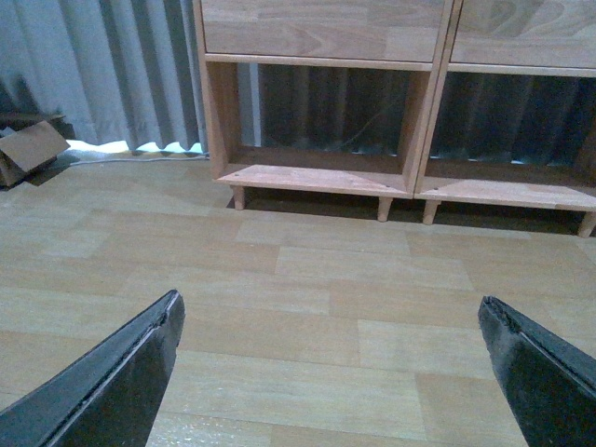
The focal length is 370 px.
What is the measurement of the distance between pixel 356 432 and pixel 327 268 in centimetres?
43.8

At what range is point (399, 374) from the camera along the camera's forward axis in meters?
0.71

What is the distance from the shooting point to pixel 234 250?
104.7cm

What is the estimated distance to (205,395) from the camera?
66.9cm

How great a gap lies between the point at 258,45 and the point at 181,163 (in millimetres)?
793

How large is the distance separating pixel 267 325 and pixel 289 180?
497mm

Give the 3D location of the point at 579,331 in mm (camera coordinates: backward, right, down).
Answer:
(-806, 618, 224)

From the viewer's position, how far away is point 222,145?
1.12 m

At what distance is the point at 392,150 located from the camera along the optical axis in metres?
1.32

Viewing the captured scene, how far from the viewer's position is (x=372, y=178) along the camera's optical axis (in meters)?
1.18

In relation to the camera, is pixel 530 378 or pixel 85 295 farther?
pixel 85 295

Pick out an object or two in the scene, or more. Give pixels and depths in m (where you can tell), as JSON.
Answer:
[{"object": "cardboard box", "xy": [28, 151]}, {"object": "shelf", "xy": [321, 176], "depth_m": 1.175}]

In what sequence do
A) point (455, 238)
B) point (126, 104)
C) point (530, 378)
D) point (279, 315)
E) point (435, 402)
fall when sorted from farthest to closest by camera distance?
point (126, 104) → point (455, 238) → point (279, 315) → point (435, 402) → point (530, 378)

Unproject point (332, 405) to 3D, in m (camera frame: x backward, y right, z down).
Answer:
(-0.655, 0.062, 0.313)

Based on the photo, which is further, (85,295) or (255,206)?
(255,206)

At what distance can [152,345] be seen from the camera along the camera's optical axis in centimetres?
8.1

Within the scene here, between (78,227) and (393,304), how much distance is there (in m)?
0.95

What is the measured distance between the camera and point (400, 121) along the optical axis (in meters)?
1.26
